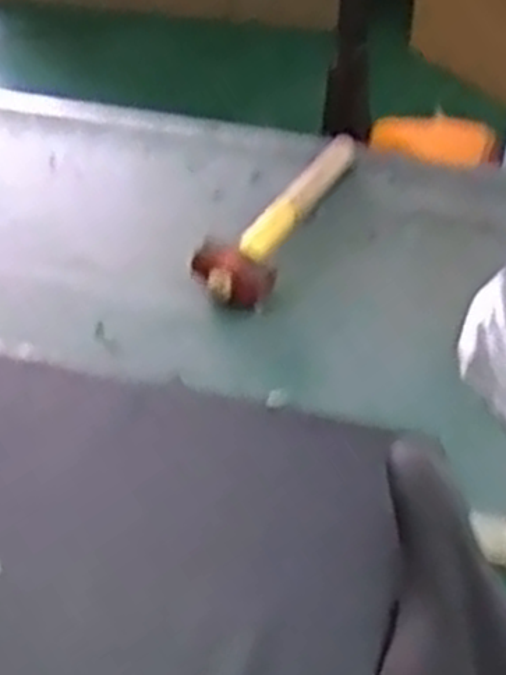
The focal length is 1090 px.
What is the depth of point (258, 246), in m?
1.174
